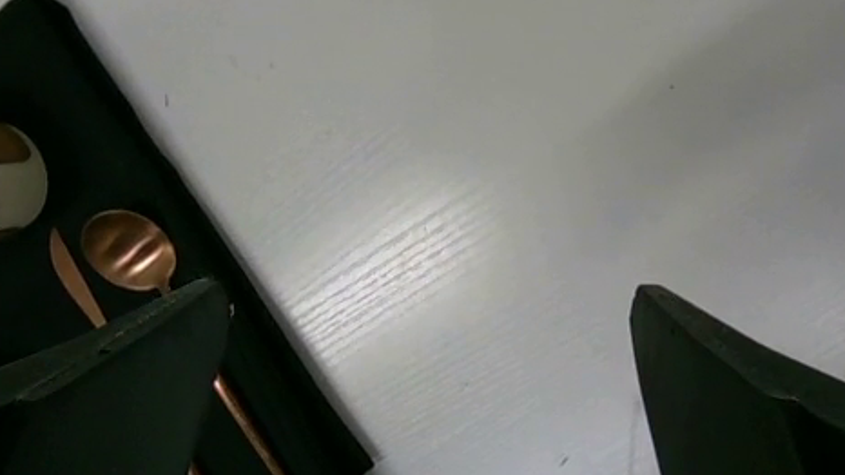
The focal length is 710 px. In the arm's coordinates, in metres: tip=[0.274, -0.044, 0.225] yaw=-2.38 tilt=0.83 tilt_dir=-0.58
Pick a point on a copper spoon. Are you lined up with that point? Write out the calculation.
Copper spoon: pixel (129, 249)
Where the gripper would land, going straight down: (549, 218)
Offset right in the picture ≈ -0.222 m
Offset up in the picture ≈ -0.018 m
Picture right, in the arm's axes = (cos(yaw), sin(yaw)) = (cos(-2.38), sin(-2.38)) = (-0.724, -0.690)
Picture up, in the arm's axes = (-sin(yaw), cos(yaw)) = (0.690, -0.724)
Move = offset right × picture right + offset up × picture up = -0.222 × (-0.724, -0.690) + (-0.018) × (0.690, -0.724) = (0.148, 0.166) m
New position = tip + move = (0.274, -0.044) + (0.148, 0.166) = (0.422, 0.122) m
Length of the move = √(0.148² + 0.166²) = 0.222 m
Lined up (within 0.02 m)? 0.222 ≥ 0.02, so no
